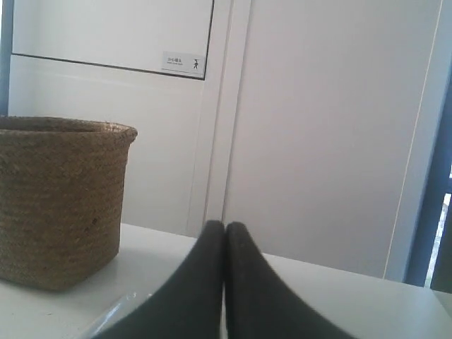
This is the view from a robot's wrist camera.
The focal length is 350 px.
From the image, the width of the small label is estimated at 7 centimeters.
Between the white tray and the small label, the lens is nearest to the white tray.
